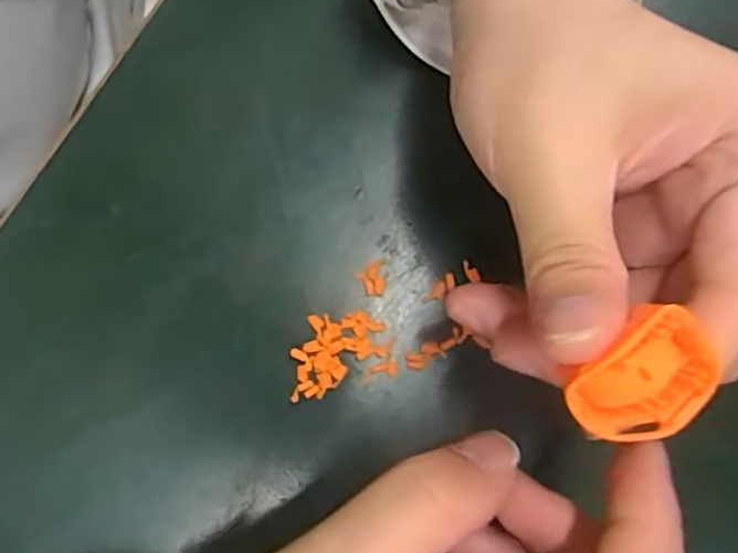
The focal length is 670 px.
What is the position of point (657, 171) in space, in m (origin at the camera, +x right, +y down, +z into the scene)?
(0.067, -0.025, 0.164)

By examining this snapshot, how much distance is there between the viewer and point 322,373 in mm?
223

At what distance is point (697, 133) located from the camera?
15.6 centimetres

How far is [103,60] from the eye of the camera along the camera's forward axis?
362 millimetres

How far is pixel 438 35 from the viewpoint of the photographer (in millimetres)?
250

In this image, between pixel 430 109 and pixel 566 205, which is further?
pixel 430 109

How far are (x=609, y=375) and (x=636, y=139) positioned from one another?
56 mm

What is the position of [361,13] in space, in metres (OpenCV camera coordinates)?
(-0.003, -0.101, 0.260)

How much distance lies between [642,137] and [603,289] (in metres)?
0.039

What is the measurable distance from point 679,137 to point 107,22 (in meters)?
0.326

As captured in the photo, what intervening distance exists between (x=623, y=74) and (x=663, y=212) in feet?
0.115

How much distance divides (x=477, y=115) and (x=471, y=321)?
0.181ft

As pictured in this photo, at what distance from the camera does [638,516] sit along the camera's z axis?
0.478 feet

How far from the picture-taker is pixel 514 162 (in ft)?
0.548

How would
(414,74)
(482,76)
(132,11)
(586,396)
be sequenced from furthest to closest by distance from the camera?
(132,11) → (414,74) → (482,76) → (586,396)

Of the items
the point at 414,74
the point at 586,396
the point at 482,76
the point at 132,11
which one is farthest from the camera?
the point at 132,11

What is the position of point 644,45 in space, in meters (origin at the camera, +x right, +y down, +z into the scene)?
(0.065, -0.055, 0.167)

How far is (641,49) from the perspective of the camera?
0.167 m

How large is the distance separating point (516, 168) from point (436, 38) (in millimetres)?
104

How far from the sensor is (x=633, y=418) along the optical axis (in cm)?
14.5

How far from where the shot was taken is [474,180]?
0.250 meters

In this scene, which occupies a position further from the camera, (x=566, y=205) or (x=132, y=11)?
(x=132, y=11)

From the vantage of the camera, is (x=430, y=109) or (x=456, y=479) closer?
(x=456, y=479)
